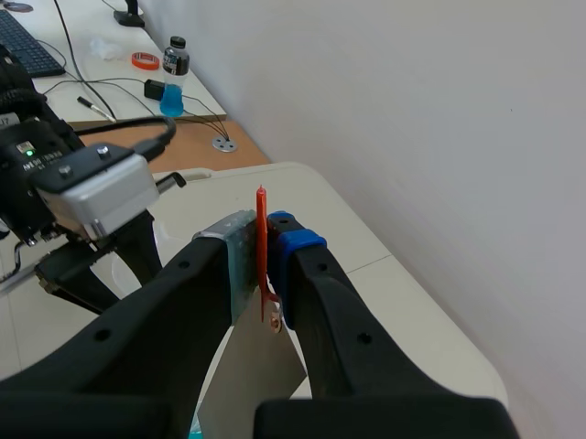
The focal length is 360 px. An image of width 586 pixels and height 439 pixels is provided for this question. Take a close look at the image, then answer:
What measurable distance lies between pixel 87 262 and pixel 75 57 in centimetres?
119.8

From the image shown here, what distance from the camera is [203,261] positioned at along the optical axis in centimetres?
9.1

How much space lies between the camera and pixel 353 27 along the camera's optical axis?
73.7 centimetres

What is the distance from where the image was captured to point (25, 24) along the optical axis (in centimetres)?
117.7

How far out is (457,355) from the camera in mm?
510

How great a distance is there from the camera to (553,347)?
1.896 ft

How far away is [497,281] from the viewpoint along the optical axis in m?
0.625

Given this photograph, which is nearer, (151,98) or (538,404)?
(538,404)

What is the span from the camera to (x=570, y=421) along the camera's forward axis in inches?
22.96

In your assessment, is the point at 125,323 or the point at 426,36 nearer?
the point at 125,323

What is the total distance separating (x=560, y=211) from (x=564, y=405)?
0.330m

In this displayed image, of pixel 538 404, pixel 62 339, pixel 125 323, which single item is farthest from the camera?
pixel 538 404

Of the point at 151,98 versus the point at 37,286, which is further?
the point at 151,98

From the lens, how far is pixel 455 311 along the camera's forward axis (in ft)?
2.308

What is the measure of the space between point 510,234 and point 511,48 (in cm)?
29.0

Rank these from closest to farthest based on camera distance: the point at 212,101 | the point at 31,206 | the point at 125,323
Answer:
the point at 125,323
the point at 31,206
the point at 212,101

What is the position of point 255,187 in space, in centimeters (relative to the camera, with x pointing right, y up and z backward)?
(-7.4, 5.2, -63.3)

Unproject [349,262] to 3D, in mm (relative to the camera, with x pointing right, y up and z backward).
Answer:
(82, -73, -575)

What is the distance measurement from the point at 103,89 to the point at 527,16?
107.1 centimetres

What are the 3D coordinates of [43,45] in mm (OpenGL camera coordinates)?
(-809, 548, -1122)

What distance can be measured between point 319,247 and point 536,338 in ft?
2.171

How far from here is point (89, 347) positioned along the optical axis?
0.198 feet

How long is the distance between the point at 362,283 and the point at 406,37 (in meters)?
0.456
